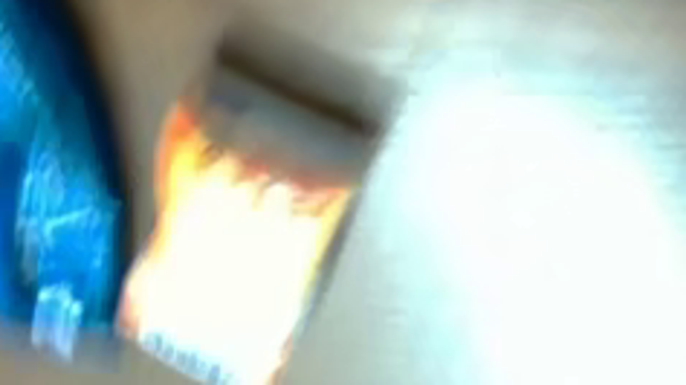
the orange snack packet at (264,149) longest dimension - 8.8 cm.
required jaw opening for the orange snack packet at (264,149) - 4.9 cm.
